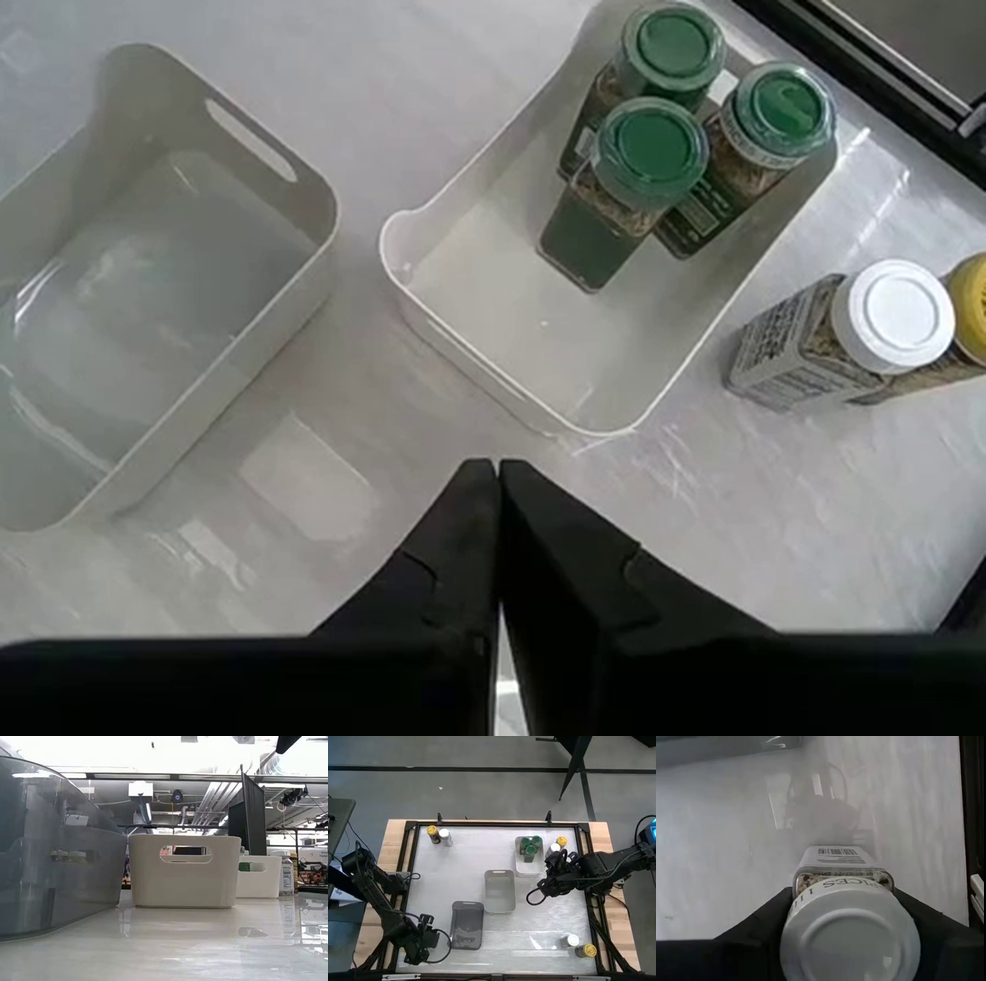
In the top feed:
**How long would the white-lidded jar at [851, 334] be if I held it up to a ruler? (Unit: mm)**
Probably 106 mm.

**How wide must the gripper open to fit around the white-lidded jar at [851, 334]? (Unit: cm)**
About 5.1 cm, judging by the image.

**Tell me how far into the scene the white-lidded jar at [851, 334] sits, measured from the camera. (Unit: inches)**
Somewhere near 11.1 in.

